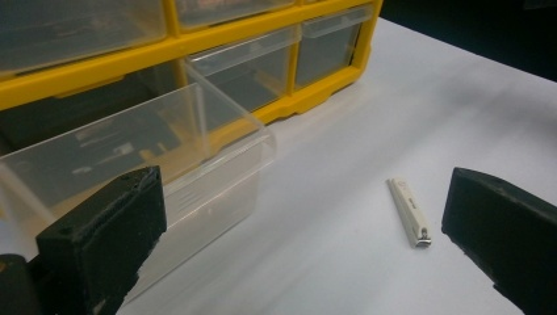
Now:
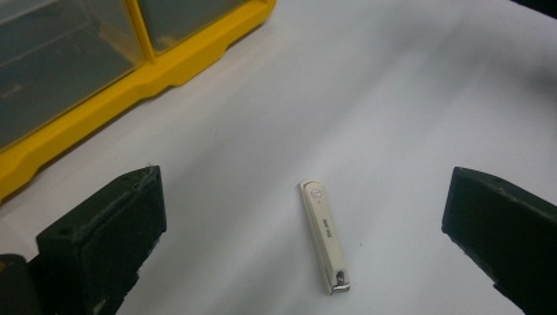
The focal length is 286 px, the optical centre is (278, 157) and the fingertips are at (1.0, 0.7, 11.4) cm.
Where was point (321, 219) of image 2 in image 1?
[407, 198]
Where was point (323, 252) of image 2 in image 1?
[410, 218]
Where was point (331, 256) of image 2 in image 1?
[417, 219]
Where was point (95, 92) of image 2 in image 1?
[255, 109]
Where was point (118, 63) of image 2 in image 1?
[268, 94]
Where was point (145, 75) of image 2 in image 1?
[285, 102]
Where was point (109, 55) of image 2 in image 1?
[262, 90]
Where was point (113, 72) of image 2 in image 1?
[265, 99]
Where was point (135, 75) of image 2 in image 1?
[279, 102]
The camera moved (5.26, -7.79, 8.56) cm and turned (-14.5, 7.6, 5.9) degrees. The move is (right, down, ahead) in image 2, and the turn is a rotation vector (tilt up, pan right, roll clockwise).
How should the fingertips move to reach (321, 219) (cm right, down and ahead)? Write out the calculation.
Match in image 1: (407, 198)
Lens distortion: small
Corrected for the turn = (407, 198) rotated by (14.5, -7.6, -5.9) degrees = (363, 114)
Parallax in y = 114 - 219 = -105 px
Pixels from centre = 114 - 157 = -43 px
Depth = (focal length × move down - pixels from centre × move ahead) / parallax = (286 × (-7.79) - (-43) × 8.56) / (-105) = (-2227.94 - (-368.08)) / (-105) = -1859.86 / (-105) = 17.7 cm
Right of the camera = (x - centre x) × depth / focal length = (321 - 278) × 17.7 / 286 = 2.7 cm
Down from the camera = (y - centre y) × depth / focal length = (219 - 157) × 17.7 / 286 = 3.8 cm
Offset = (right, down, depth) - fingertips = (2.7, 3.8, 17.7) - (1.0, 0.7, 11.4) = (1.7, 3.1, 6.3) cm
Would closing now pinch that exact spot? no
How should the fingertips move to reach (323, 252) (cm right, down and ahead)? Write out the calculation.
Match in image 1: (410, 218)
Lens distortion: small
Corrected for the turn = (410, 218) rotated by (14.5, -7.6, -5.9) degrees = (366, 133)
Parallax in y = 133 - 252 = -119 px
Pixels from centre = 133 - 157 = -24 px
Depth = (focal length × move down - pixels from centre × move ahead) / parallax = (286 × (-7.79) - (-24) × 8.56) / (-119) = (-2227.94 - (-205.44)) / (-119) = -2022.5 / (-119) = 17.0 cm
Right of the camera = (x - centre x) × depth / focal length = (323 - 278) × 17.0 / 286 = 2.7 cm
Down from the camera = (y - centre y) × depth / focal length = (252 - 157) × 17.0 / 286 = 5.6 cm
Offset = (right, down, depth) - fingertips = (2.7, 5.6, 17.0) - (1.0, 0.7, 11.4) = (1.7, 4.9, 5.6) cm
Would closing now pinch that exact spot? no
